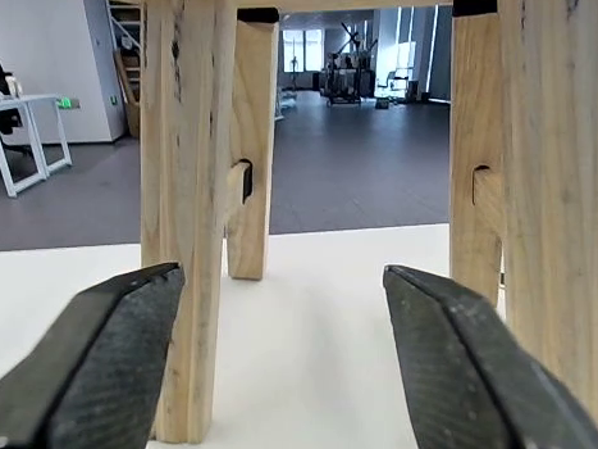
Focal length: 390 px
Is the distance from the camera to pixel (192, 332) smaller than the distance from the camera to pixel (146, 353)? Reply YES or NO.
NO.
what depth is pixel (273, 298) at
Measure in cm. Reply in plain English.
The depth is 32.9cm.
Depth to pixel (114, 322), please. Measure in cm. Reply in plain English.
Estimated at 6.5cm.
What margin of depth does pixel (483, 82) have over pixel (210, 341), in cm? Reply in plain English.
Roughly 3.6cm farther from the camera.
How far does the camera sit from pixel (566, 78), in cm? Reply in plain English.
I'd say 14.1cm.
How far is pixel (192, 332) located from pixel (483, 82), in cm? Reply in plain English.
Roughly 20.7cm in a straight line.
